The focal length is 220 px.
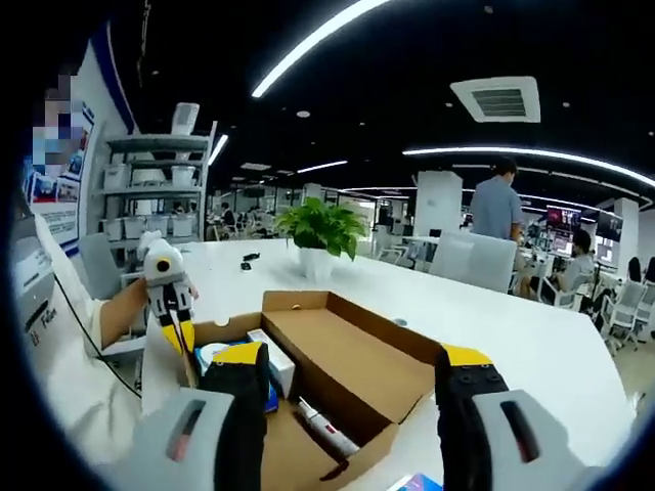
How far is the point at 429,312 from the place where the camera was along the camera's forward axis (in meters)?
0.610

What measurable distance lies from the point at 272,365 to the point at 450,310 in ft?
1.895

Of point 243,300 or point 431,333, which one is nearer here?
point 431,333

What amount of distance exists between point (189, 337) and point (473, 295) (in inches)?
36.54

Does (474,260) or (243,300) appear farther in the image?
(474,260)

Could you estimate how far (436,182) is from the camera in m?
5.040

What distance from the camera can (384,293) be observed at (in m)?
0.770

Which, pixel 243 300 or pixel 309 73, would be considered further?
pixel 309 73

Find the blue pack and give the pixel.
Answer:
(418, 482)

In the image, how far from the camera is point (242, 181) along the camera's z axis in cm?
512.7

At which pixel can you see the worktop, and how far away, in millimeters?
[491, 338], 431 millimeters

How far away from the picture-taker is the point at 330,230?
0.815m

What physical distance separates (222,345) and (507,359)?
563mm

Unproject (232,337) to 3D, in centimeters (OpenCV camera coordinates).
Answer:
(-19.3, 15.1, 31.3)

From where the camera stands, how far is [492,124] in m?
2.126

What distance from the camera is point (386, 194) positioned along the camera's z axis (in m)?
5.435

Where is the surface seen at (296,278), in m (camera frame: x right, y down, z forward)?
(-0.197, 0.119, 0.855)

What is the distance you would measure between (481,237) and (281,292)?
1.030 meters

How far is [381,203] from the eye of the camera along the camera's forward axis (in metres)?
5.467
